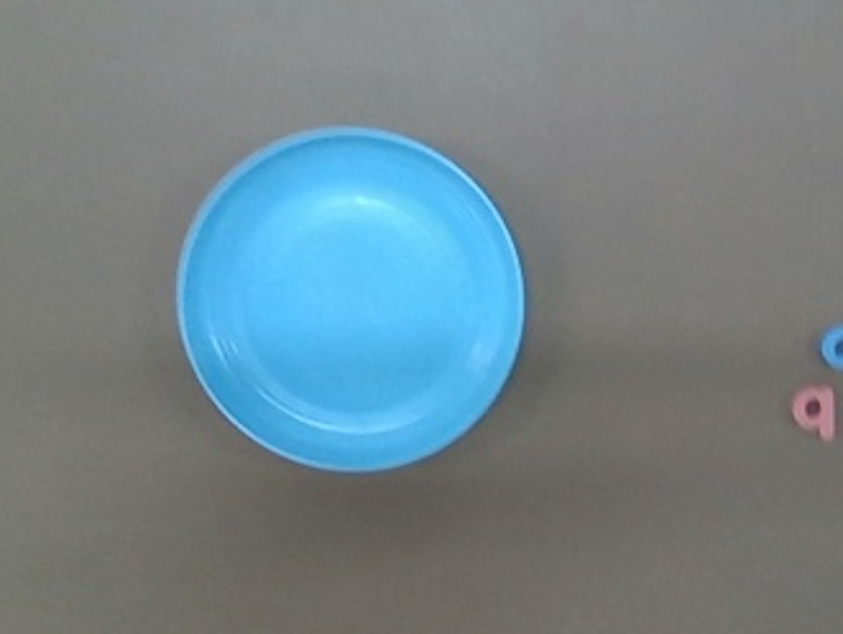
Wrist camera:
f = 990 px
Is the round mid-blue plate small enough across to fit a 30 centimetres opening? yes
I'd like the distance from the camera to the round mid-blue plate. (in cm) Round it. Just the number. 59
